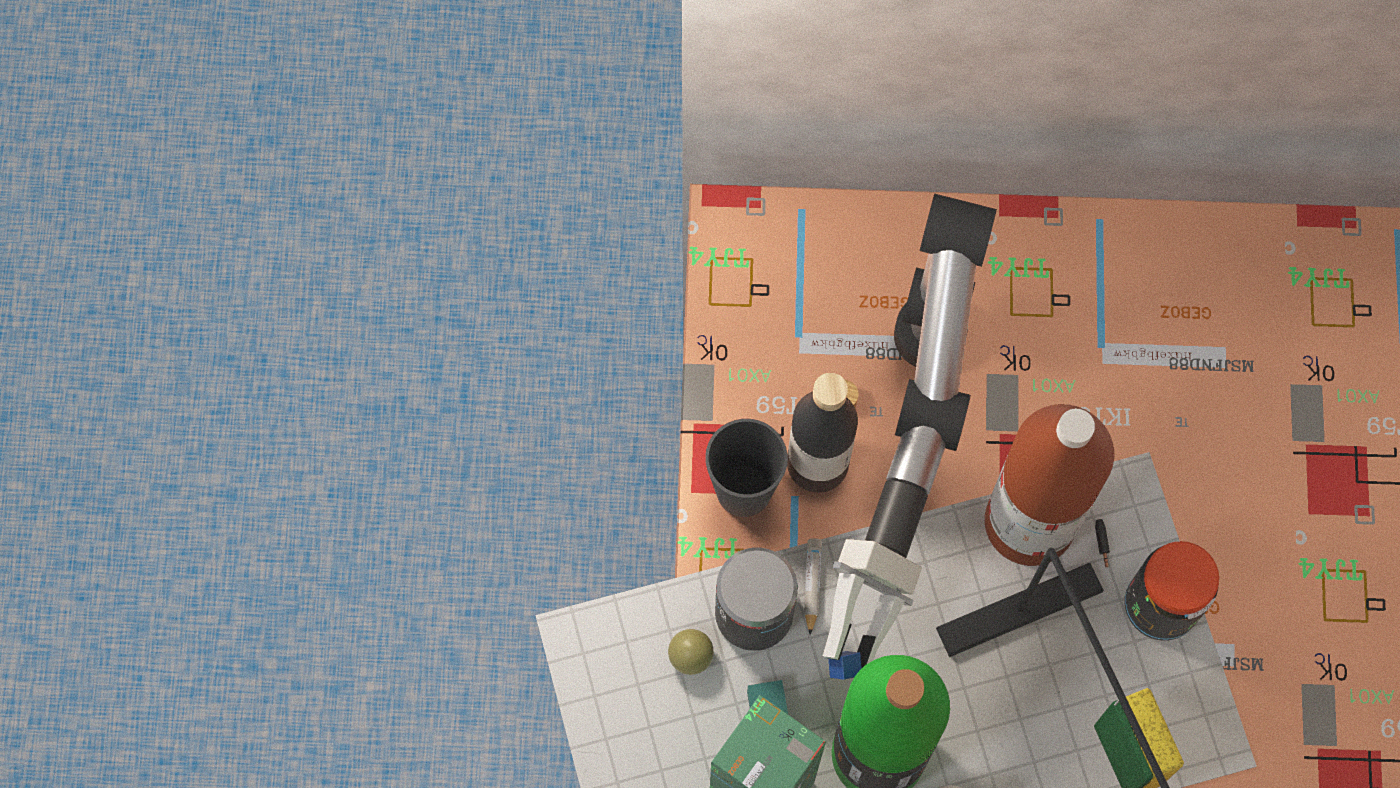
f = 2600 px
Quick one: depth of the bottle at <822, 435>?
7.7 ft.

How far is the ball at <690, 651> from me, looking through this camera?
7.9 ft.

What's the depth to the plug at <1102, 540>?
8.1 ft.

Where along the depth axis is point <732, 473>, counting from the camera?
8.2 ft.

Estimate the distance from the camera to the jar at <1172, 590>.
7.7 ft.

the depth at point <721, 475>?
8.2 ft.

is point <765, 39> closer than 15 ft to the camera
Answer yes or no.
Yes.

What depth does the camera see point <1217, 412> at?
8.3 ft.

